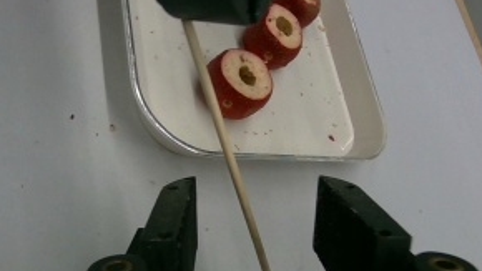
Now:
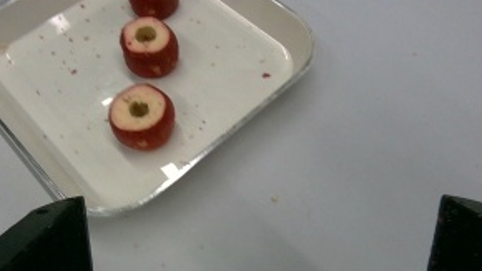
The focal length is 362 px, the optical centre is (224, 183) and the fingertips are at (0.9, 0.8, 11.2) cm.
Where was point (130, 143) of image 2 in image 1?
[219, 95]
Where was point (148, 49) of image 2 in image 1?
[280, 38]
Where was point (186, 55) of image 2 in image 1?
[288, 69]
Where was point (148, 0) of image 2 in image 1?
[295, 3]
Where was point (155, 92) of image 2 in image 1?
[267, 75]
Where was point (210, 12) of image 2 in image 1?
[320, 55]
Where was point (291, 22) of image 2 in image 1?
[375, 118]
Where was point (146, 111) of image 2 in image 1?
[251, 82]
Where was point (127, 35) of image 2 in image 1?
[271, 12]
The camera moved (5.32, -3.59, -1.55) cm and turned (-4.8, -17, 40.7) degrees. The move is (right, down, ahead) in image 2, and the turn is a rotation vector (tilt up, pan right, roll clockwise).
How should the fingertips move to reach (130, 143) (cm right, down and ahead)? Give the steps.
Same point in image 1: (219, 95)
Lens distortion: small
With the camera's turn undone = (219, 95) rotated by (4.8, 17, -40.7) degrees = (251, 51)
Disparity in x = 251 − 130 = 121 px
Pixels from centre = 251 − 224 = 27 px
Depth = (focal length × move right − pixels from centre × move ahead) / disparity = (362 × 5.32 − 27 × (-1.55)) / 121 = (1925.84 − (-41.85)) / 121 = 1967.69 / 121 = 16.3 cm
Right of the camera = (x − centre x) × depth / focal length = (130 − 224) × 16.3 / 362 = -4.2 cm
Down from the camera = (y − centre y) × depth / focal length = (143 − 183) × 16.3 / 362 = -1.8 cm
From the fingertips = (right, down, depth) − fingertips = (-4.2, -1.8, 16.3) − (0.9, 0.8, 11.2) = (-5.1, -2.6, 5.1) cm
Would the fingertips close on that exact spot? no
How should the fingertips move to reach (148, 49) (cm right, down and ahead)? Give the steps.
Same point in image 1: (280, 38)
Lens distortion: small
With the camera's turn undone = (280, 38) rotated by (4.8, 17, -40.7) degrees = (259, -44)
Disparity in x = 259 − 148 = 111 px
Pixels from centre = 259 − 224 = 35 px
Depth = (focal length × move right − pixels from centre × move ahead) / disparity = (362 × 5.32 − 35 × (-1.55)) / 111 = (1925.84 − (-54.25)) / 111 = 1980.09 / 111 = 17.8 cm
Right of the camera = (x − centre x) × depth / focal length = (148 − 224) × 17.8 / 362 = -3.7 cm
Down from the camera = (y − centre y) × depth / focal length = (49 − 183) × 17.8 / 362 = -6.6 cm
From the fingertips = (right, down, depth) − fingertips = (-3.7, -6.6, 17.8) − (0.9, 0.8, 11.2) = (-4.6, -7.4, 6.6) cm
Would the fingertips close on that exact spot? no
